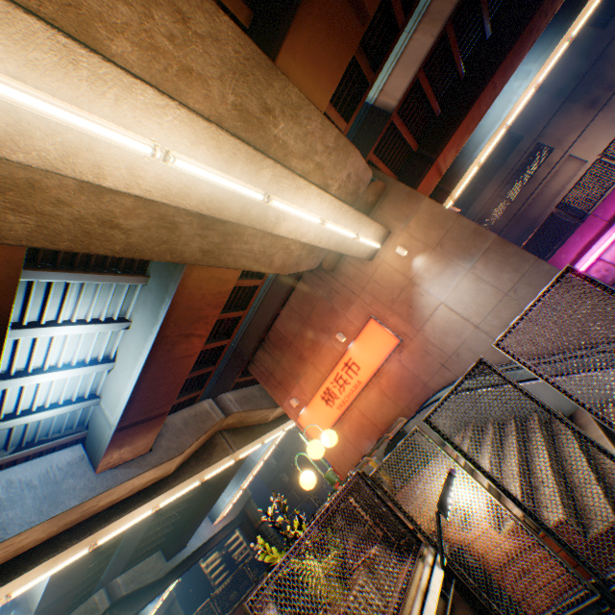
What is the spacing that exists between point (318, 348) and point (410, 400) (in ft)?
15.7

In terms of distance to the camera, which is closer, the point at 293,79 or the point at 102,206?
the point at 102,206

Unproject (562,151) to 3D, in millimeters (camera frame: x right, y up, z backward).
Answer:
(24204, 14814, -29172)

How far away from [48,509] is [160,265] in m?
8.74

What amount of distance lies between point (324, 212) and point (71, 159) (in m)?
5.94

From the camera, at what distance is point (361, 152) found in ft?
45.0

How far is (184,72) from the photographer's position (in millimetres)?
4789

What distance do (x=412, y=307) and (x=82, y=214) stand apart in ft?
36.6

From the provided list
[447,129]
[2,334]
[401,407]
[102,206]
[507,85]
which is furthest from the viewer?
[507,85]

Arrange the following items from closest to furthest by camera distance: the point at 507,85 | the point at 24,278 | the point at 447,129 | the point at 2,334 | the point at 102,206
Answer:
the point at 102,206
the point at 2,334
the point at 24,278
the point at 447,129
the point at 507,85

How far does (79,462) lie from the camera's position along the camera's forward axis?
1138cm

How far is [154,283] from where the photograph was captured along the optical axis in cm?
916

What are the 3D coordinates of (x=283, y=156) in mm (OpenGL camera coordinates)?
(-552, 3547, -7207)

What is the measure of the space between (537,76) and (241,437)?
27.1 metres

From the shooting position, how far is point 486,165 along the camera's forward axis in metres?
33.4

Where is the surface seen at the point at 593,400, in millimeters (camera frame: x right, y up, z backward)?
(5996, -1945, -6449)

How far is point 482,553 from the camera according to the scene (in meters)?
4.09

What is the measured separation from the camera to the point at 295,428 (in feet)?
155

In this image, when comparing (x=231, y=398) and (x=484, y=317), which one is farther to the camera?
(x=231, y=398)

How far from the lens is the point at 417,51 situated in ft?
40.5

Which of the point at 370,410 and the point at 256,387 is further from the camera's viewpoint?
the point at 256,387

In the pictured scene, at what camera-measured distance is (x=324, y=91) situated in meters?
7.92

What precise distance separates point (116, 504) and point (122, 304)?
8.56m
